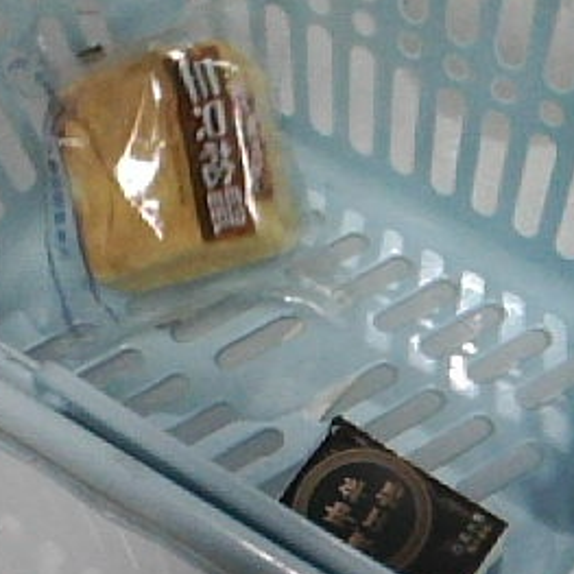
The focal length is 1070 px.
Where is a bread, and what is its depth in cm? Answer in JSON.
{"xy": [166, 132], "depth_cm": 38.6}
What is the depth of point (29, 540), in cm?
39.8
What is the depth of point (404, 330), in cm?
43.1
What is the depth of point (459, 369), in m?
0.424
